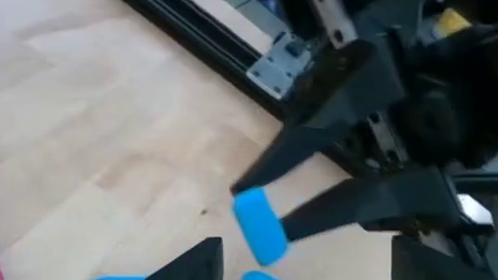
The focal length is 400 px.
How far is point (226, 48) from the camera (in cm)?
47.6
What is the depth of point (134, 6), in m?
0.454
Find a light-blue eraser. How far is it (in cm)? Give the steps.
Location: (257, 218)
Edge pixels: (244, 193), (277, 259)
Size in pixels = √((277 − 244)² + (259 − 193)²) = 74 px
Physical size ≈ 2.4 cm
Distance from the camera = focal length × physical size ÷ size in pixels = 400 × 2.4 ÷ 74 = 13.0 cm
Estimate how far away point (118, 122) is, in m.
0.340
